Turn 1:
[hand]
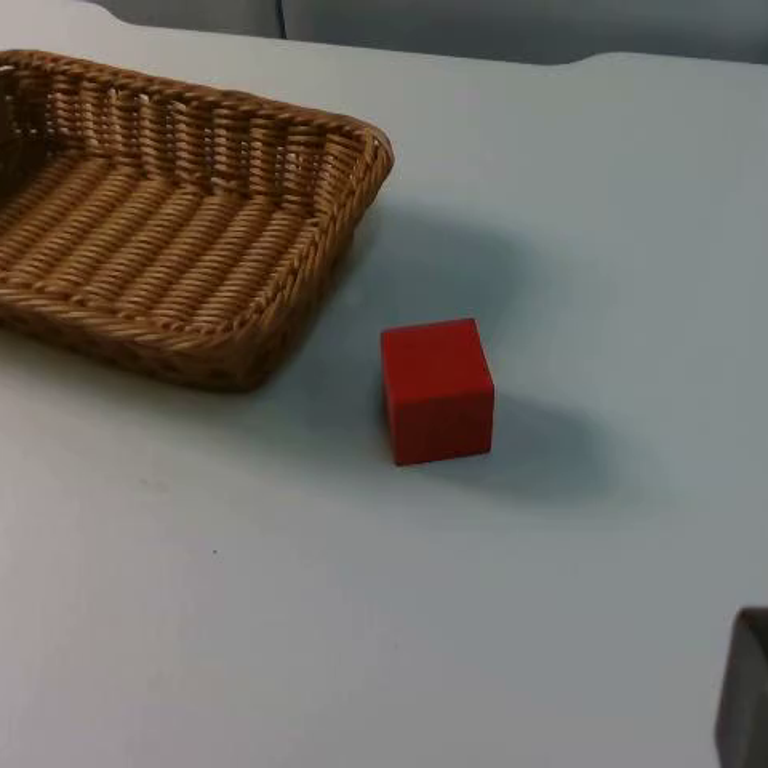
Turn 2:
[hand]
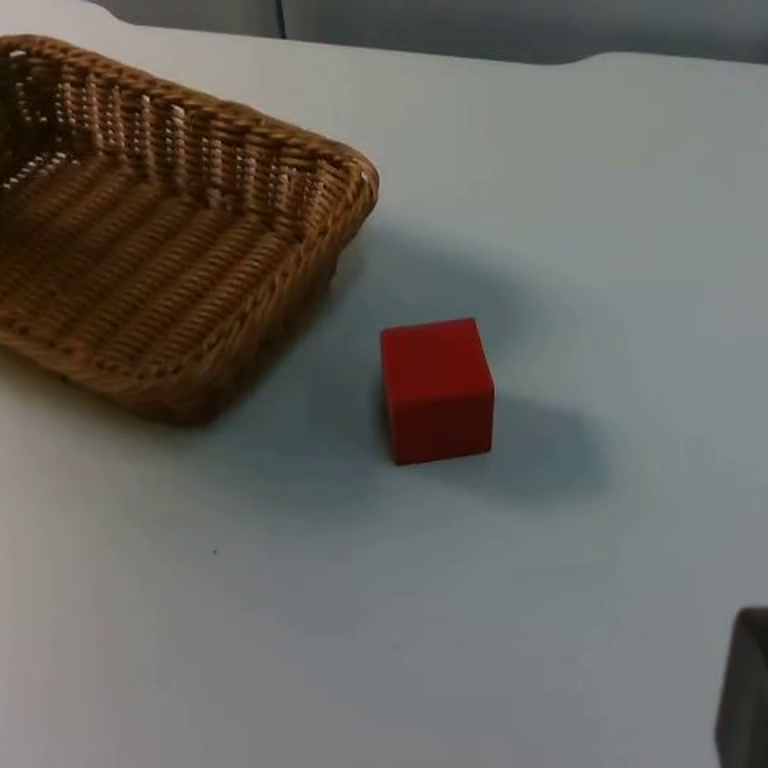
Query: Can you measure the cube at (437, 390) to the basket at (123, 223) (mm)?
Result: Around 274 millimeters
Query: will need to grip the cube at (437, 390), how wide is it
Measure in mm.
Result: Around 51 millimeters
